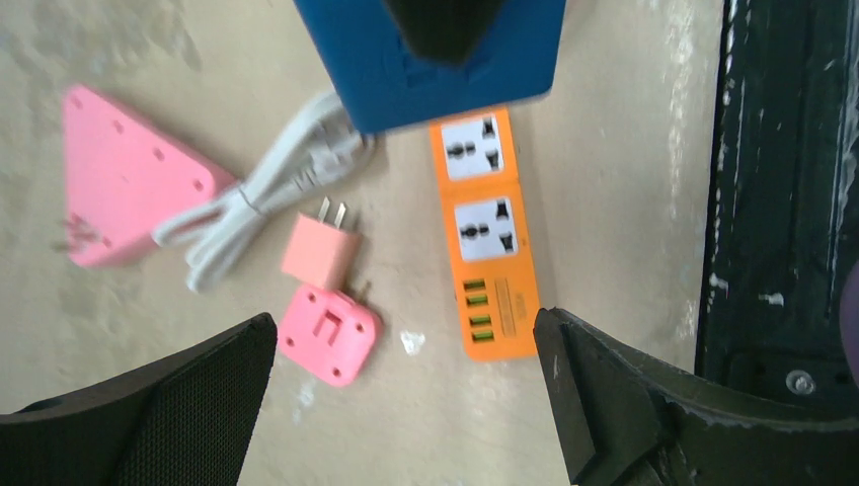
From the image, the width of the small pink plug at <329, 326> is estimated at 0.065 m.
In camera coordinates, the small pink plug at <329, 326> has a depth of 0.295 m.
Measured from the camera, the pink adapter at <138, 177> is 0.308 m away.
